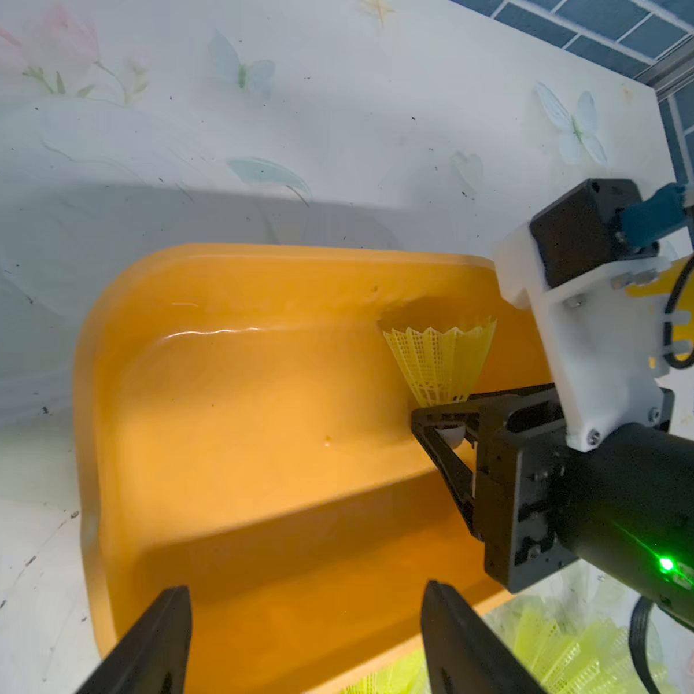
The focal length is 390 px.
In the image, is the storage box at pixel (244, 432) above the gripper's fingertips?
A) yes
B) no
A
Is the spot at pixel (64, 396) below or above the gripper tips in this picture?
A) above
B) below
A
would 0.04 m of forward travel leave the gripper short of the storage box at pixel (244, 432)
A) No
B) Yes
B
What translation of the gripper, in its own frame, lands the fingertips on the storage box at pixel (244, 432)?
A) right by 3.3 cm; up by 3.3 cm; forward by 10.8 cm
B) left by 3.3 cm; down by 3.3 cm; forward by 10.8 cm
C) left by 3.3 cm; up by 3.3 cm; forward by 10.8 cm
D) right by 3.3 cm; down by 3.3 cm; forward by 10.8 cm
B
